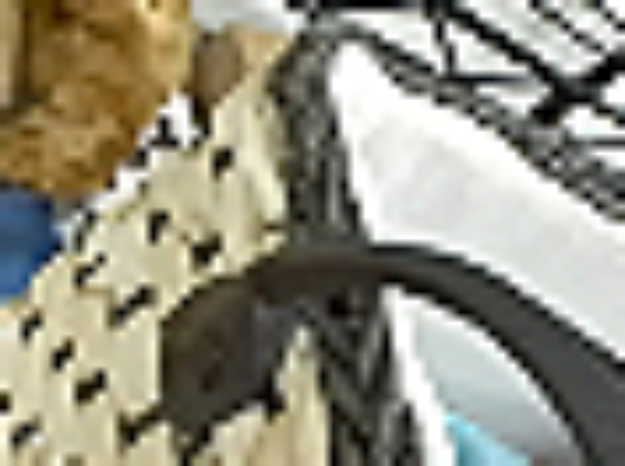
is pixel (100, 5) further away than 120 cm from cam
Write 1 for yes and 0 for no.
0
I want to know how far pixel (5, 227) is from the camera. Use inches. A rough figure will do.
~23 in.
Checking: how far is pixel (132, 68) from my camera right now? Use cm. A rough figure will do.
~58 cm.
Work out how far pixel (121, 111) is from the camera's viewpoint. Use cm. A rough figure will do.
~58 cm.
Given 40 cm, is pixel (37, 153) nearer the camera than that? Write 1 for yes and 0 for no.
0
